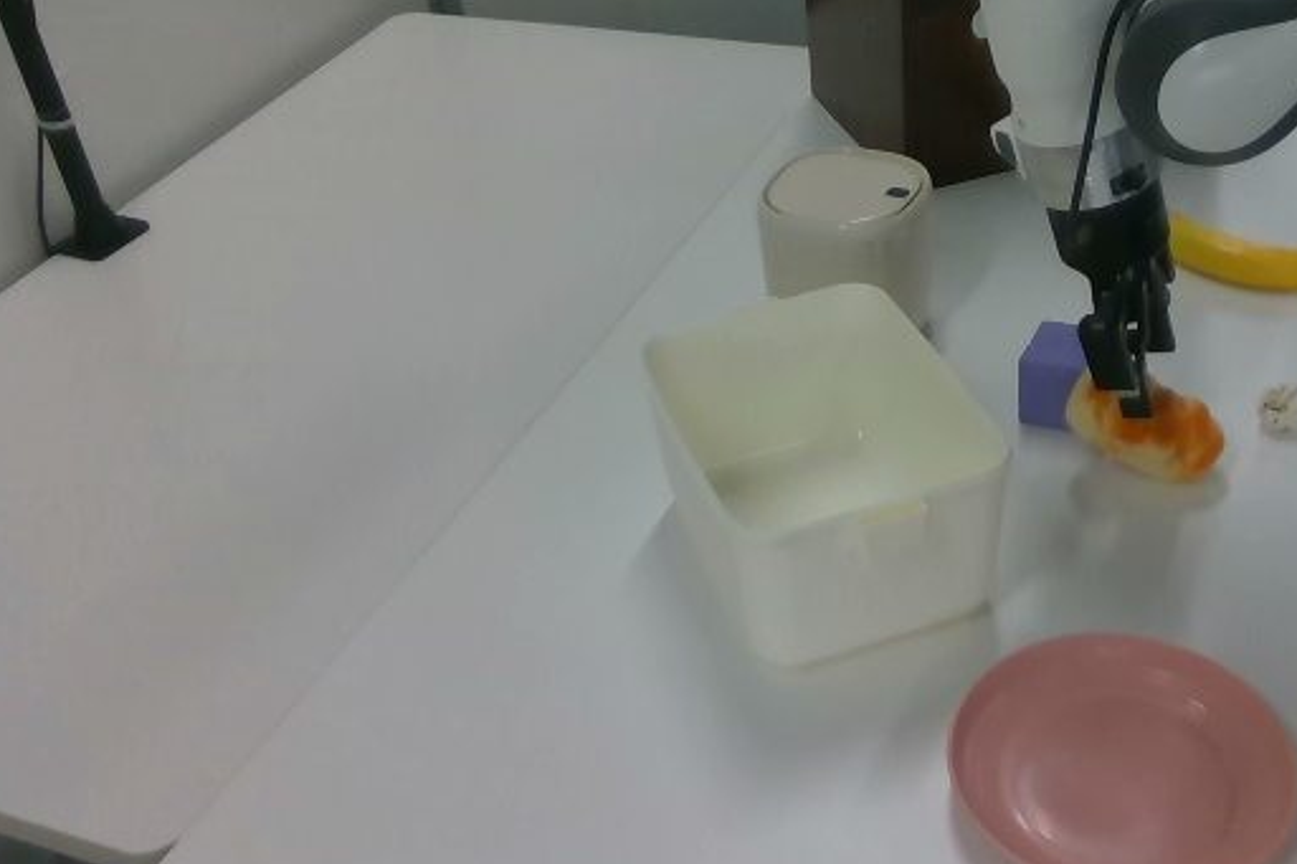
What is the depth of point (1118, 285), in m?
1.006
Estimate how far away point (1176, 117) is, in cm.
82.2
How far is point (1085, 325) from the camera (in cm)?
100.0
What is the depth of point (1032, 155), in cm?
96.3
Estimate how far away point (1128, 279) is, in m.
1.018
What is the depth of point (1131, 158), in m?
0.948
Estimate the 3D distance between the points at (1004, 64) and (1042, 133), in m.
0.049
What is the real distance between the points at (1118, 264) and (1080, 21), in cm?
17.3
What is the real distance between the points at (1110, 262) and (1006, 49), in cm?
16.3
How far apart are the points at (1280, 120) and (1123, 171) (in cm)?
14.0
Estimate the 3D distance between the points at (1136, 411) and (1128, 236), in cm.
13.6
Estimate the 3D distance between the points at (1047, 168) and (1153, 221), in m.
0.084
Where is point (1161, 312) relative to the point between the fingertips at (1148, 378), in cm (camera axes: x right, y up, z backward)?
0.9, 4.7, 0.0
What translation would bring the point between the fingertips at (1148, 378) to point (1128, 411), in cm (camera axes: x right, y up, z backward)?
-2.2, -2.3, 3.6
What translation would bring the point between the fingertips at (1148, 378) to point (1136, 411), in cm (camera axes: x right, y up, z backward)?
-1.7, -2.3, 3.9
